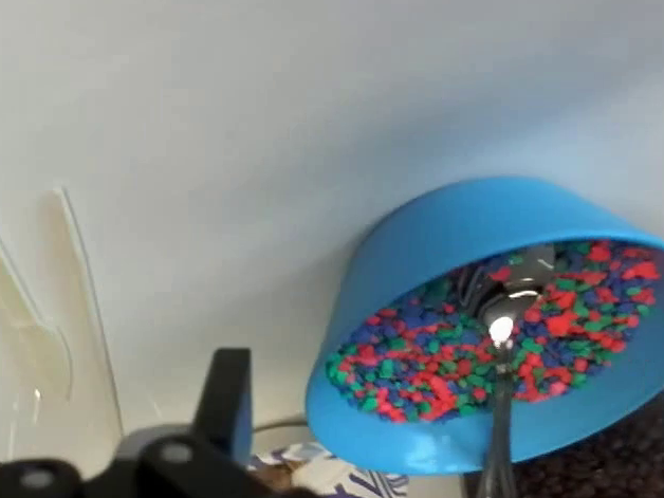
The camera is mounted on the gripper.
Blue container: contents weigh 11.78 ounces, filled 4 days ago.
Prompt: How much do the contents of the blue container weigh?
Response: The contents of the blue container weigh 11.78 ounces.

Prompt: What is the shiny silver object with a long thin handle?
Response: It is a metal spoon.

Prompt: Relative to the camera, is the metal spoon @ (501, 417) nearer than the spot @ (360, 491)? (yes/no)
Response: Yes

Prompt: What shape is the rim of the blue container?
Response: The rim is round, and looks like an oval from this angle.

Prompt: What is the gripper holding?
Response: Nothing that can be seen.

